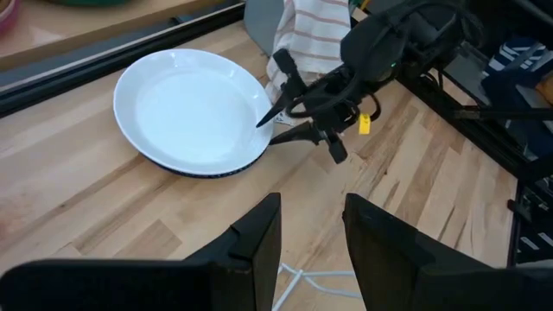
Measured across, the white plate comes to two hundred twenty-nine millimetres.
